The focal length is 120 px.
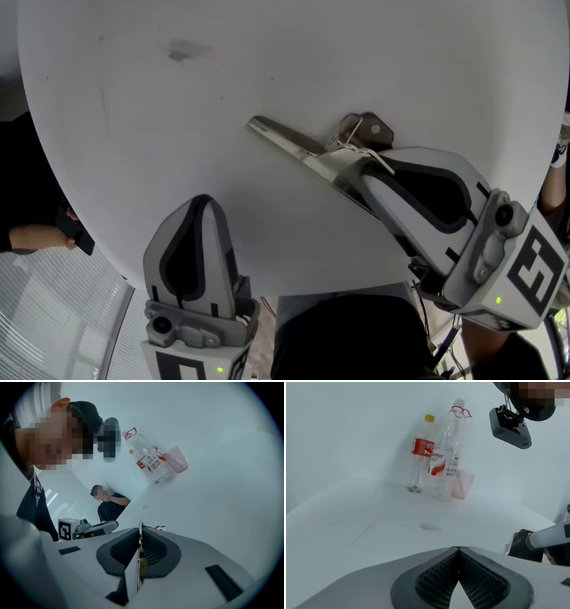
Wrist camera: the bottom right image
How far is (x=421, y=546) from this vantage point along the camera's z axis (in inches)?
9.60

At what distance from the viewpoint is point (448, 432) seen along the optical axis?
1.231ft

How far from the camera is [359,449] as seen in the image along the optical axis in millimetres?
376

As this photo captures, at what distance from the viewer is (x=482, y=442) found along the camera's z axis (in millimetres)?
414

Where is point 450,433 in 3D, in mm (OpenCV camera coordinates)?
(73, -216, 373)

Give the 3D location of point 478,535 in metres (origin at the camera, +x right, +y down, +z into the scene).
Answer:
(0.120, 0.100, 0.261)

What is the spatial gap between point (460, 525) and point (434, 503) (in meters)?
0.13

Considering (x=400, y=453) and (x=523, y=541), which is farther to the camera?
(x=400, y=453)

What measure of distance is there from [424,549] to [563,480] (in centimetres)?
117.5

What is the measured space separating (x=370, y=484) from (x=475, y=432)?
1.440 feet

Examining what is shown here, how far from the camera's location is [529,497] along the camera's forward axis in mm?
558

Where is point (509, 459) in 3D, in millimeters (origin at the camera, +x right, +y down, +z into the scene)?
(382, -176, 458)

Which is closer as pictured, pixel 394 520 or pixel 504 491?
pixel 394 520

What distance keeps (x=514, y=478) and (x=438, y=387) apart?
21.26 inches

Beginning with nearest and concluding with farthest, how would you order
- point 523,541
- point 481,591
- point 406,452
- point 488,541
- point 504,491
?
point 481,591 → point 523,541 → point 488,541 → point 406,452 → point 504,491

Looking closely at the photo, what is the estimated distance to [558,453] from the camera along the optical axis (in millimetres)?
456

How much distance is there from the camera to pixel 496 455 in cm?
44.6

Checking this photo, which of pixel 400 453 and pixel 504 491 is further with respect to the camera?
pixel 504 491

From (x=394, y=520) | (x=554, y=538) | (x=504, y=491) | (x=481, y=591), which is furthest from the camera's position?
(x=504, y=491)

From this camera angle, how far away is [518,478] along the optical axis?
1.622 feet

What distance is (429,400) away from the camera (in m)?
0.33

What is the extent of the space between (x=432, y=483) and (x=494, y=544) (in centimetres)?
25.4

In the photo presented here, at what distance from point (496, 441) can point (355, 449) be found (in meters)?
0.55
